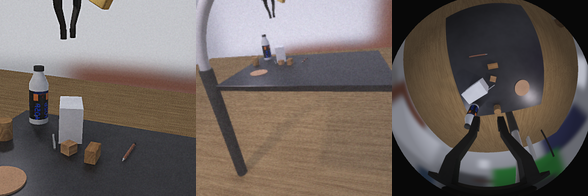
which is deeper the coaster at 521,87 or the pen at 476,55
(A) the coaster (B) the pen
A
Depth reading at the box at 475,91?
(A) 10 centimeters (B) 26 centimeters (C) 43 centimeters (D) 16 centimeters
B
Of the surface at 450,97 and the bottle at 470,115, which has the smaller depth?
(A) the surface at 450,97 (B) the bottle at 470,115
B
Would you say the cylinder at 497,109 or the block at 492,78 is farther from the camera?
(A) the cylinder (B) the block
A
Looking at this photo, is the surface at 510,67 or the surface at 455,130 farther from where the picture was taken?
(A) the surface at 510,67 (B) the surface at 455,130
B
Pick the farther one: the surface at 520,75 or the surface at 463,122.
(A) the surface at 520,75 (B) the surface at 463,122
B
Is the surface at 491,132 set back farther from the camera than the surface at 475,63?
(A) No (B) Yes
B
